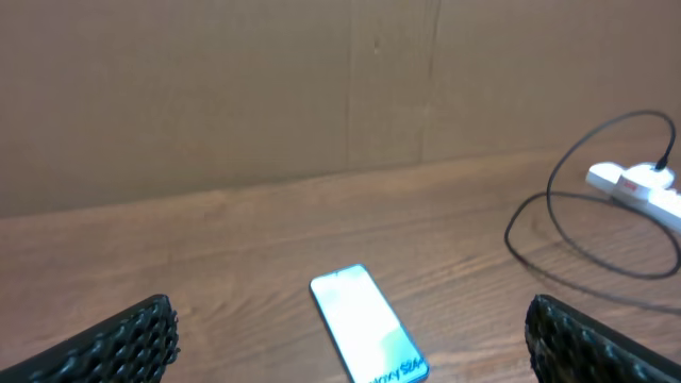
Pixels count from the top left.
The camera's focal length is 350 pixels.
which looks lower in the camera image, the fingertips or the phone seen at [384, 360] The phone seen at [384, 360] is lower in the camera image.
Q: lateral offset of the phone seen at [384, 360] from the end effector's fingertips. Something like 0.044 metres right.
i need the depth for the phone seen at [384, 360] Maybe 0.345 metres.
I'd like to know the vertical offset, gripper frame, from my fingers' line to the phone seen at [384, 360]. Roughly 0.231 metres down.
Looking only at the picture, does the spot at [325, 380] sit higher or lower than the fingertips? In the picture, the spot at [325, 380] appears lower than the fingertips.
